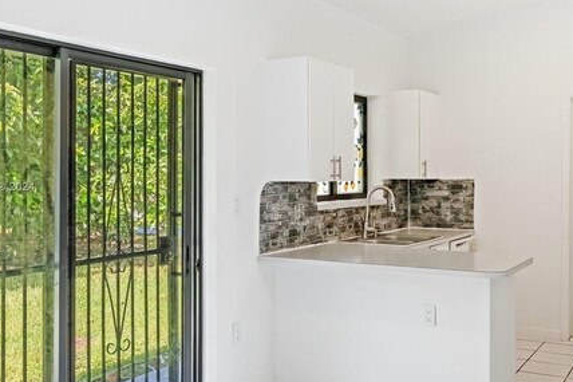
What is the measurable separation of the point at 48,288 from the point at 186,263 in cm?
89

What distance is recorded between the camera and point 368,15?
5180 millimetres

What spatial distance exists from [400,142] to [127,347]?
311 centimetres

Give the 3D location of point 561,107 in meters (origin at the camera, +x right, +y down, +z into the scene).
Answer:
(2.21, -0.67, 5.50)

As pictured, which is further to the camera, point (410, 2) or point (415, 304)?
point (410, 2)

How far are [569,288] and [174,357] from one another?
3.42m

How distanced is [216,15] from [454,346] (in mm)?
2191

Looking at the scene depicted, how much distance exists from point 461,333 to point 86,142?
213 cm

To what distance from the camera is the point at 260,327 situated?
13.6 feet

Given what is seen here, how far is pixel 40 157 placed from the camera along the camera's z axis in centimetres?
293

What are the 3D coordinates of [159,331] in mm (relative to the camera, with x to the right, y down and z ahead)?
(-661, 735, 3609)

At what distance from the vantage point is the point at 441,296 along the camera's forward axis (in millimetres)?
3686

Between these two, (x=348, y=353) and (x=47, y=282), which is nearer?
(x=47, y=282)

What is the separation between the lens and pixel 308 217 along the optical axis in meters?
4.64

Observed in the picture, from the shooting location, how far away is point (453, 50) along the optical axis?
5936 millimetres

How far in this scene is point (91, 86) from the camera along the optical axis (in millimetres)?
3153

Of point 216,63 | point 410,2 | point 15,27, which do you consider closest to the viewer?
point 15,27

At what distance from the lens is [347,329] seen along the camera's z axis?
13.1ft

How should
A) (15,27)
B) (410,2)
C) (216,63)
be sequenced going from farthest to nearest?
(410,2), (216,63), (15,27)

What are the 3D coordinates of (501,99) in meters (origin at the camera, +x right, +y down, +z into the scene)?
(1.80, -0.76, 5.75)

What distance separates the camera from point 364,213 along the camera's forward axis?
5.41m

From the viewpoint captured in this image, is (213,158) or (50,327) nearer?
(50,327)

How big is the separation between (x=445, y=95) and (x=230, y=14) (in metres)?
2.74
